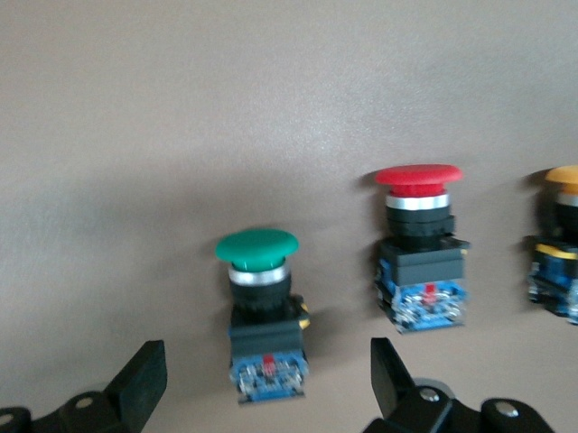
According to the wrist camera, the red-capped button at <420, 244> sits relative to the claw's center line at 4.8 cm up.
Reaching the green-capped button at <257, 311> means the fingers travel 0.4 cm to the left, 1.7 cm up and 0.2 cm back.
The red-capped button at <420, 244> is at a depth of 16.0 cm.
